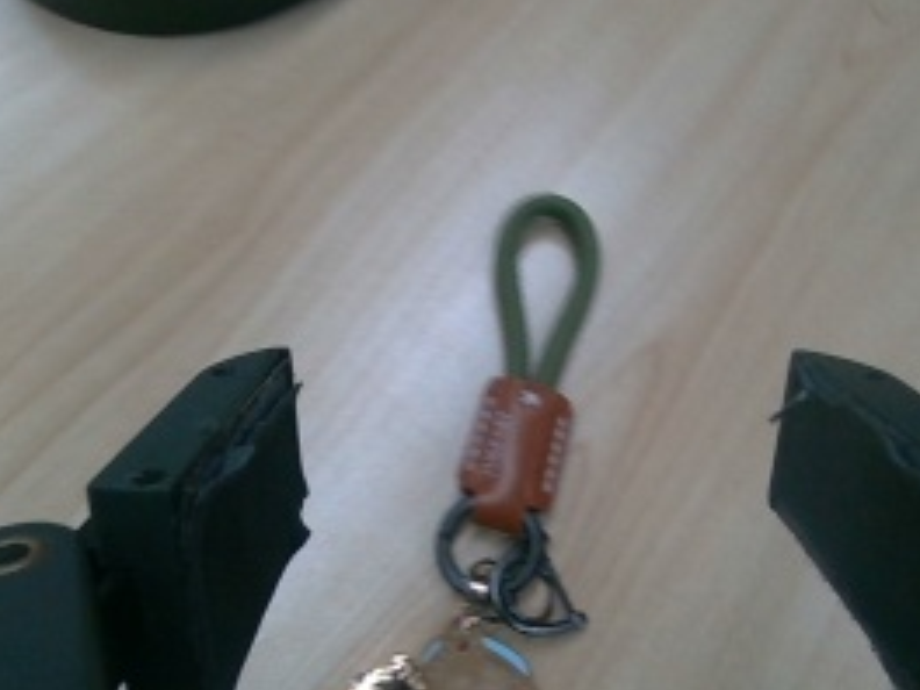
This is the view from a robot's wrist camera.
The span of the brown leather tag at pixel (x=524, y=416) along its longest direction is 40 millimeters.
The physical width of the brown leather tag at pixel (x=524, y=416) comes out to 26 millimeters.
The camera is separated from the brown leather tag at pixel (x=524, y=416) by 203 millimeters.
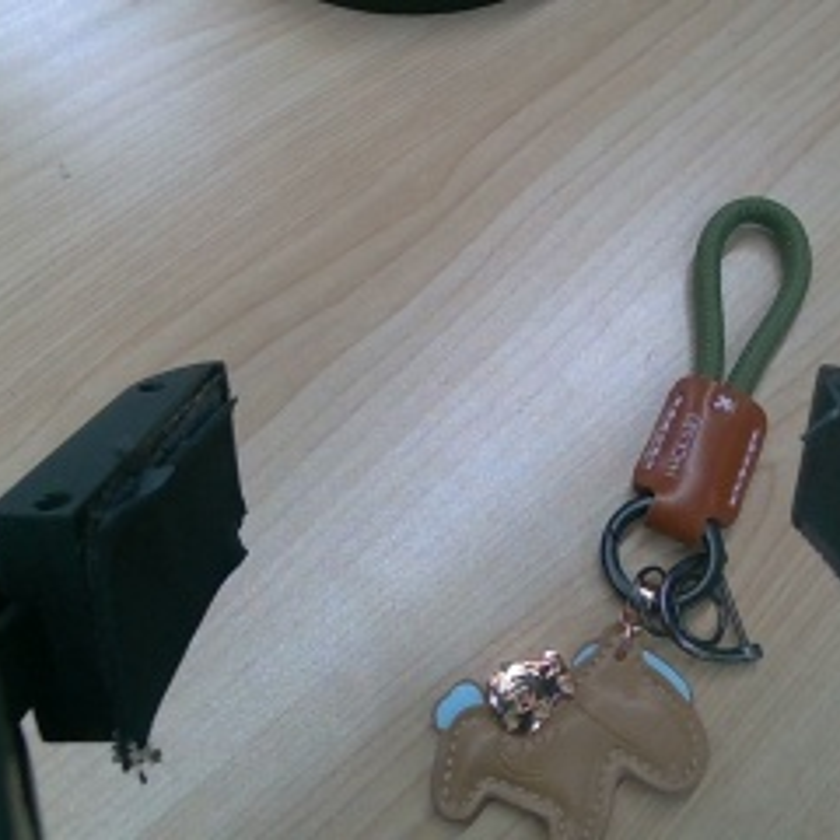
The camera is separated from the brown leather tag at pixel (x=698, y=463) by 181 millimeters.
